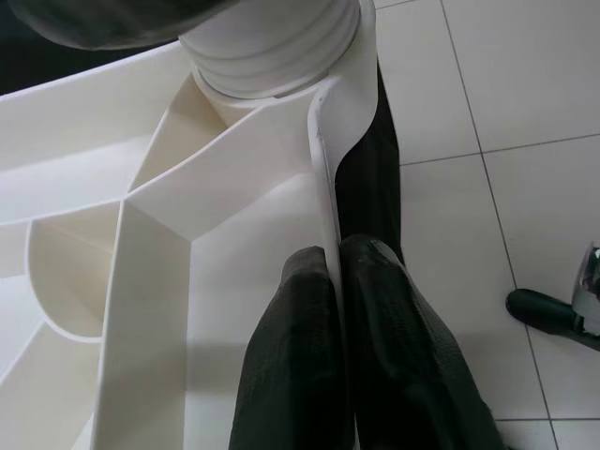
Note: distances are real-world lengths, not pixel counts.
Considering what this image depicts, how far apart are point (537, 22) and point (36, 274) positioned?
1116mm

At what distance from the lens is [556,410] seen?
596 millimetres

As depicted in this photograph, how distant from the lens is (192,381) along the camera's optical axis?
124 mm

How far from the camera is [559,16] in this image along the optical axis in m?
0.887

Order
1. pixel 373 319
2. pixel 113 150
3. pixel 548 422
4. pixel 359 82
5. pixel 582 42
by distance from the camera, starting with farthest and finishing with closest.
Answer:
pixel 582 42, pixel 548 422, pixel 113 150, pixel 359 82, pixel 373 319

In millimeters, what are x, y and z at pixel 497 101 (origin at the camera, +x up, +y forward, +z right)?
(276, 866, 439)

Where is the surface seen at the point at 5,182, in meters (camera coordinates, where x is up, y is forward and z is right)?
(0.021, 0.193, -0.152)

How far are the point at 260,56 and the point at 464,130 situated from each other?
86.7 cm

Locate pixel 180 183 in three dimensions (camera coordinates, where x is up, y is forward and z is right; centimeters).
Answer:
(1.4, 12.9, -4.1)

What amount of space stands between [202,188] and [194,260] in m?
0.029

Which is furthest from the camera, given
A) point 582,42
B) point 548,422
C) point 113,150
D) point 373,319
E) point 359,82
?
point 582,42

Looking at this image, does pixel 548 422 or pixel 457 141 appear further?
pixel 457 141

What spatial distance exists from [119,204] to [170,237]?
0.020 metres

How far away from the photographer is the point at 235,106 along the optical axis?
0.119m

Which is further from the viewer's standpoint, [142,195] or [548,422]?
[548,422]

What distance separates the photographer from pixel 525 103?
2.779 feet

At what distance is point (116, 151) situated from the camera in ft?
0.602

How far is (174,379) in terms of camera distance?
0.120 meters

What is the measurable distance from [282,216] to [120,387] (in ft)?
0.233

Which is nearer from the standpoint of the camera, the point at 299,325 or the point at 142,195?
the point at 299,325

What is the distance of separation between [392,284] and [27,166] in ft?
0.667

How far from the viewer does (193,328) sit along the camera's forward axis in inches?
5.19

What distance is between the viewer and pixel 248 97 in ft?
0.376
